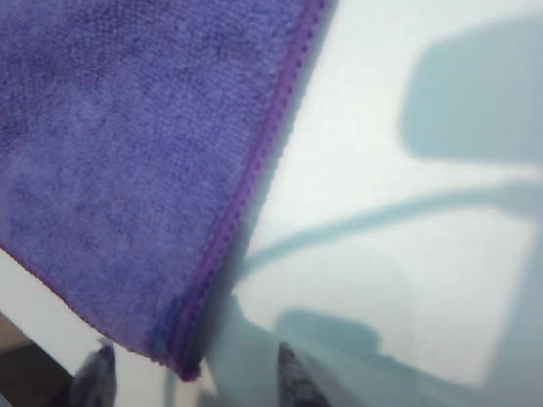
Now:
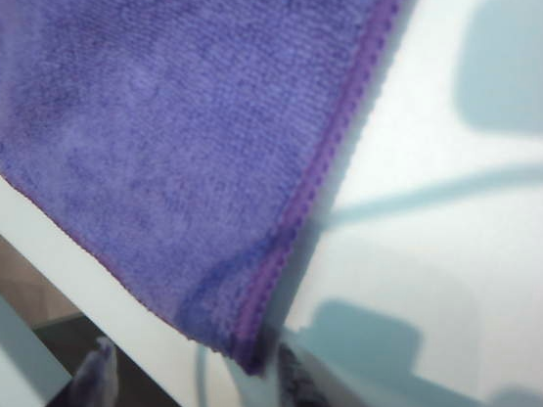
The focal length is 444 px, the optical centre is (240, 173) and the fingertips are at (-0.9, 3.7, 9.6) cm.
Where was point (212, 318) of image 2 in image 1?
[151, 329]
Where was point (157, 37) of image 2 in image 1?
[103, 75]
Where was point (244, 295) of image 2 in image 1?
[179, 306]
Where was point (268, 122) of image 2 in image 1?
[202, 152]
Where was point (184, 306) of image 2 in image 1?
[125, 320]
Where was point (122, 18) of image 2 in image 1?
[71, 56]
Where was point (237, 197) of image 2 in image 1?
[175, 218]
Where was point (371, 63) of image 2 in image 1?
[282, 105]
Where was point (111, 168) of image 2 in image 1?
[57, 193]
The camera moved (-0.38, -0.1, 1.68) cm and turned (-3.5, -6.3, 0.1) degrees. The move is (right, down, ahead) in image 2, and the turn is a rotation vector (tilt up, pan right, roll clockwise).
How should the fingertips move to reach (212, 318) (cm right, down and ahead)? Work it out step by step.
Same point in image 1: (151, 329)
Lens distortion: small
Corrected for the turn = (151, 329) rotated by (3.5, 6.3, -0.1) degrees = (202, 297)
Parallax in y = 297 − 318 = -21 px
Pixels from centre = 297 − 173 = 124 px
Depth = (focal length × move down − pixels from centre × move ahead) / parallax = (444 × (-0.1) − 124 × 1.68) / (-21) = (-44.4 − 208.32) / (-21) = -252.72 / (-21) = 12.0 cm
Right of the camera = (x − centre x) × depth / focal length = (212 − 240) × 12.0 / 444 = -0.8 cm
Down from the camera = (y − centre y) × depth / focal length = (318 − 173) × 12.0 / 444 = 3.9 cm
Offset = (right, down, depth) − fingertips = (-0.8, 3.9, 12.0) − (-0.9, 3.7, 9.6) = (0.1, 0.2, 2.4) cm
Would the fingertips close on that exact spot? no
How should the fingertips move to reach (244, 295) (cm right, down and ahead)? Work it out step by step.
Same point in image 1: (179, 306)
Lens distortion: small
Corrected for the turn = (179, 306) rotated by (3.5, 6.3, -0.1) degrees = (229, 276)
Parallax in y = 276 − 295 = -19 px
Pixels from centre = 276 − 173 = 103 px
Depth = (focal length × move down − pixels from centre × move ahead) / parallax = (444 × (-0.1) − 103 × 1.68) / (-19) = (-44.4 − 173.04) / (-19) = -217.44 / (-19) = 11.4 cm
Right of the camera = (x − centre x) × depth / focal length = (244 − 240) × 11.4 / 444 = 0.1 cm
Down from the camera = (y − centre y) × depth / focal length = (295 − 173) × 11.4 / 444 = 3.1 cm
Offset = (right, down, depth) − fingertips = (0.1, 3.1, 11.4) − (-0.9, 3.7, 9.6) = (1.0, -0.6, 1.8) cm
Would the fingertips close on that exact spot? no
